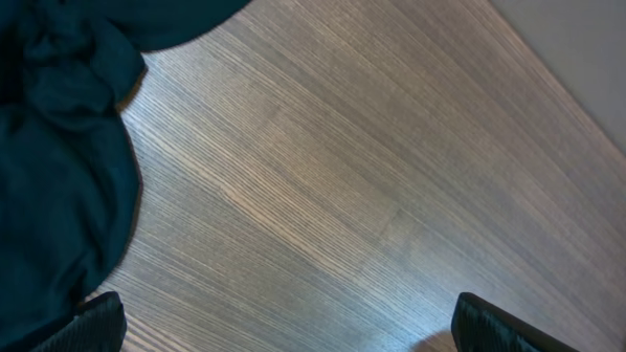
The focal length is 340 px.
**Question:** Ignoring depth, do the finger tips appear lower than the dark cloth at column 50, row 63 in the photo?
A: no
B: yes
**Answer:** B

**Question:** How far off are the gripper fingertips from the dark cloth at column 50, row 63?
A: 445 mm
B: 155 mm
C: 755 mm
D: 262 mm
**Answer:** D

